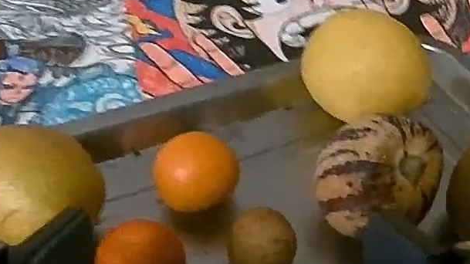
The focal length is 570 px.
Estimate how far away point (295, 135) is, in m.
0.278
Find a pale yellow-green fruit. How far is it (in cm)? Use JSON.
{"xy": [21, 184], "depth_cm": 19.2}
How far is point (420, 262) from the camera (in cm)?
10.9
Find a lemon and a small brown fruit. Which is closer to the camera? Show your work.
Lemon: pixel (364, 66), depth ~ 25.5 cm
Small brown fruit: pixel (262, 244), depth ~ 20.5 cm
Compare the depths: 20.5 < 25.5
Closer: small brown fruit
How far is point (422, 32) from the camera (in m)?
0.349
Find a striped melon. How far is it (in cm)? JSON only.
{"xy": [378, 174], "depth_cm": 20.1}
